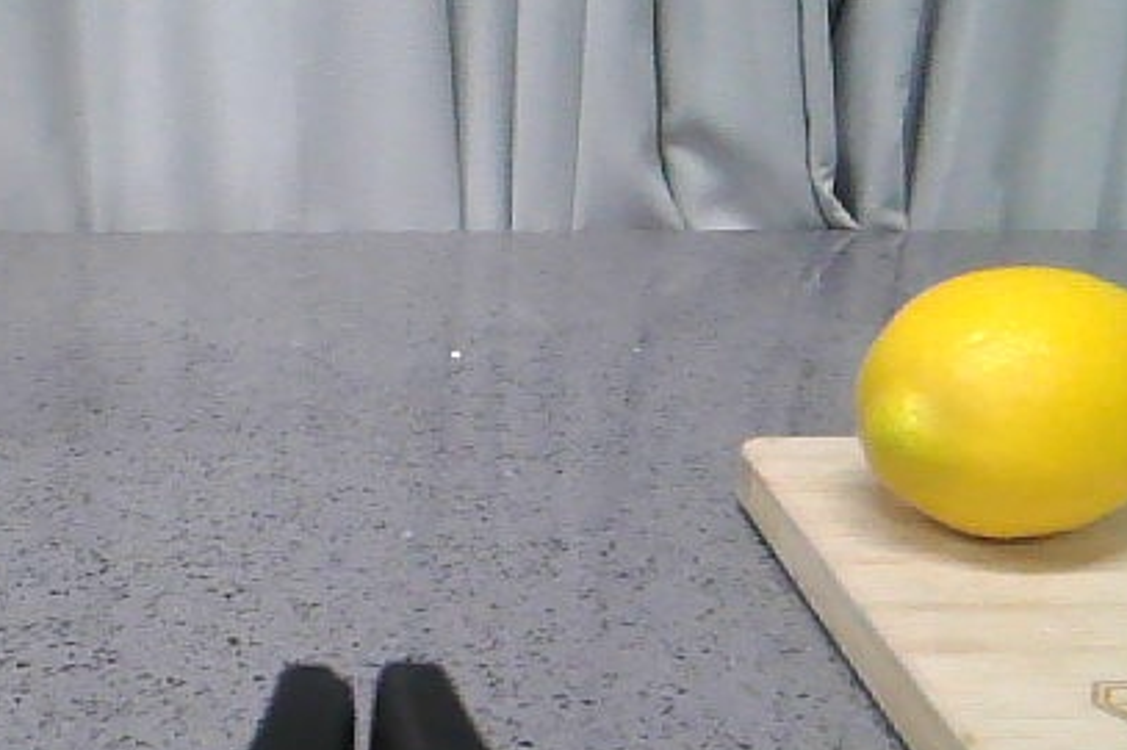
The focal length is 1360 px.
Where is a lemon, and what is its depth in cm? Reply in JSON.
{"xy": [1025, 399], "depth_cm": 30.2}
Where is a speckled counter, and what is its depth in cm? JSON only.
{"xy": [31, 513], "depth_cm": 39.1}
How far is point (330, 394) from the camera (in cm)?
48.4
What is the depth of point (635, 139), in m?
0.696
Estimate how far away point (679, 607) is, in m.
0.339
